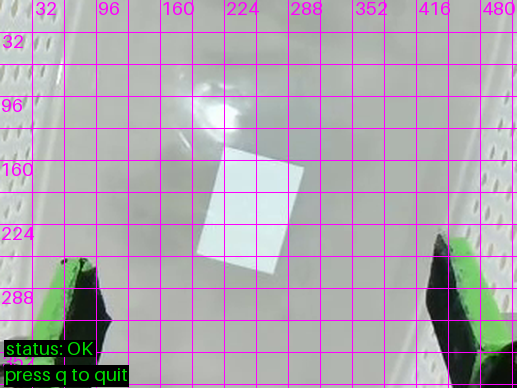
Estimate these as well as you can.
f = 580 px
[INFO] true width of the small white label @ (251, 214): 1.4 inches
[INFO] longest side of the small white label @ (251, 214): 2.0 inches
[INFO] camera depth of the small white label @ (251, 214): 10.0 inches
